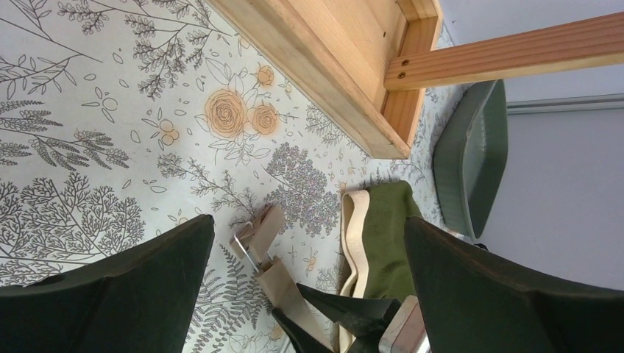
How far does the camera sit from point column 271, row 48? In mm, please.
269 millimeters from the camera.
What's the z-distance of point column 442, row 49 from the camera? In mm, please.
I'd say 396 millimeters.
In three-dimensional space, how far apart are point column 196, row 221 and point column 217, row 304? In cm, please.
About 16.3 centimeters.
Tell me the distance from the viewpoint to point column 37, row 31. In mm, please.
Depth: 169 millimeters.
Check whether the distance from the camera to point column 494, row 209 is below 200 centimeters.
Yep
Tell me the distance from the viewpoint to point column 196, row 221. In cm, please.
Its depth is about 13.1 centimeters.
